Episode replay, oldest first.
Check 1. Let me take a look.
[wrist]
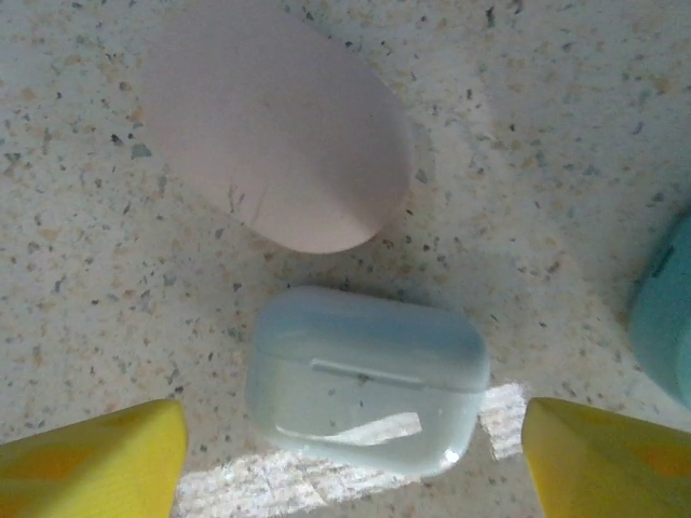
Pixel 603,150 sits 0.10 m from the camera.
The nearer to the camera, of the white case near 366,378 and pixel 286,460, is the white case near 366,378.
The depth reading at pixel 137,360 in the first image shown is 0.12 m.
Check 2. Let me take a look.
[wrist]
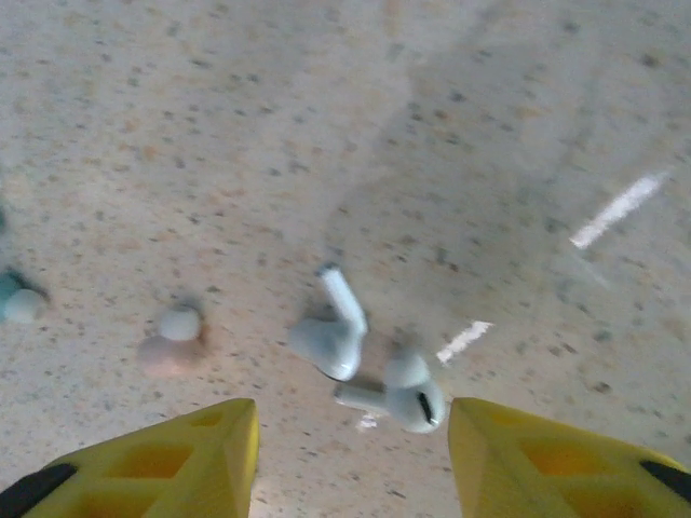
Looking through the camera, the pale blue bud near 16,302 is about 0.15 m away.
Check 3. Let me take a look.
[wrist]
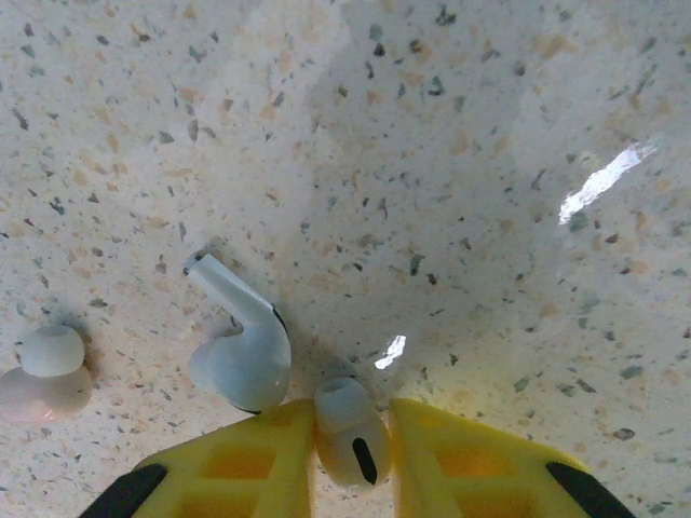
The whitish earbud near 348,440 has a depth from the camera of 0.08 m.
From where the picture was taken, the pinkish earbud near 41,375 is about 0.09 m away.
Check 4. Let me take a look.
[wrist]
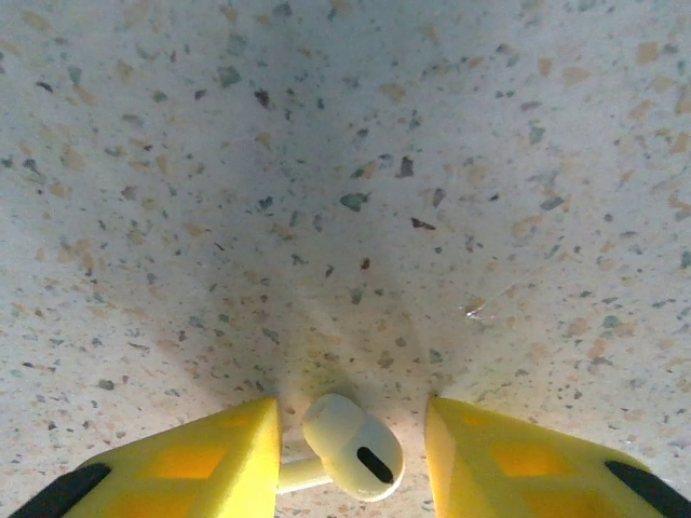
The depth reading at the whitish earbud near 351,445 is 0.09 m.
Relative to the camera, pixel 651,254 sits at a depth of 0.07 m.
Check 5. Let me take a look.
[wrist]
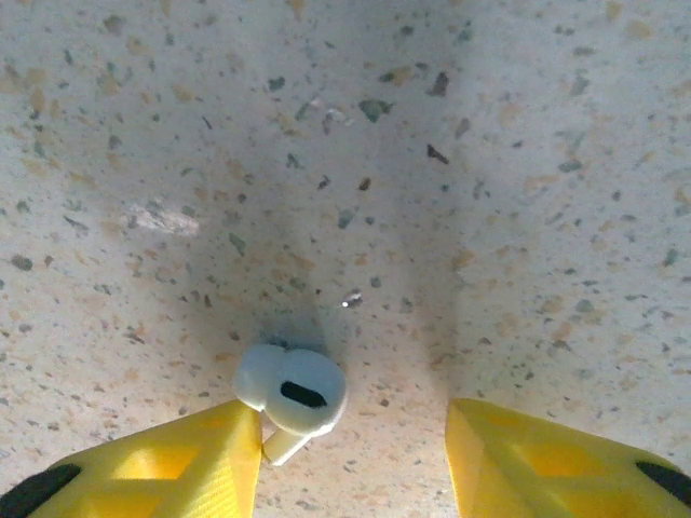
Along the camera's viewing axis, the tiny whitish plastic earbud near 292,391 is 0.08 m out.
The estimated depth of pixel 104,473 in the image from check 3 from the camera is 0.12 m.
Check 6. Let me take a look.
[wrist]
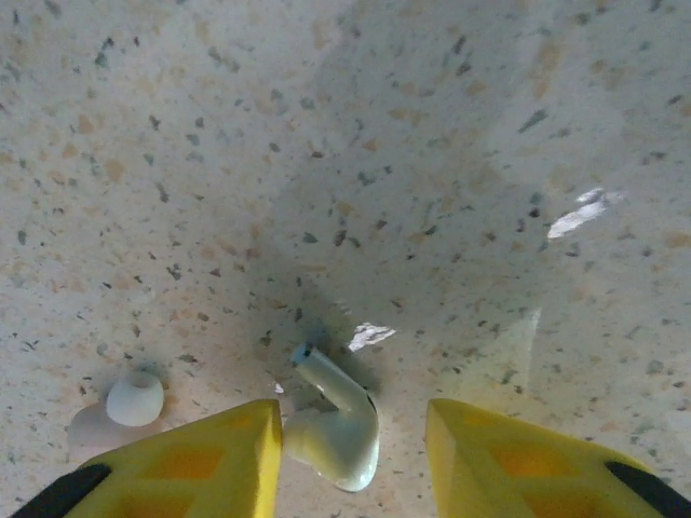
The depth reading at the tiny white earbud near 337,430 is 0.09 m.
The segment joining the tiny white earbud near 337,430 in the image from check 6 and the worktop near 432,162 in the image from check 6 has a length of 0.06 m.
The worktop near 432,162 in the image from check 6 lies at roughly 0.07 m from the camera.
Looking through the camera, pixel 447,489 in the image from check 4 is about 0.08 m away.
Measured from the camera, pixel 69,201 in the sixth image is 0.08 m away.
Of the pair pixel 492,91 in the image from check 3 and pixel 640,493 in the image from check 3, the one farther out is pixel 640,493 in the image from check 3.
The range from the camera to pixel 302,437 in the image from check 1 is 0.10 m.
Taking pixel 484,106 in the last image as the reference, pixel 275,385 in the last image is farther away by 0.03 m.
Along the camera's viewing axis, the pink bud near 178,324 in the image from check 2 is 0.13 m out.
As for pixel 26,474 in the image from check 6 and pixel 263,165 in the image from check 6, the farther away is pixel 26,474 in the image from check 6.
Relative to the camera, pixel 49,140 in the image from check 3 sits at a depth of 0.08 m.
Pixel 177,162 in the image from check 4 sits 0.07 m from the camera.
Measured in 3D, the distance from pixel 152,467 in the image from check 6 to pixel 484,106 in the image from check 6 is 0.08 m.
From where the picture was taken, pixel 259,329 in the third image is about 0.08 m away.
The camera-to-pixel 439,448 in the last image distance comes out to 0.08 m.
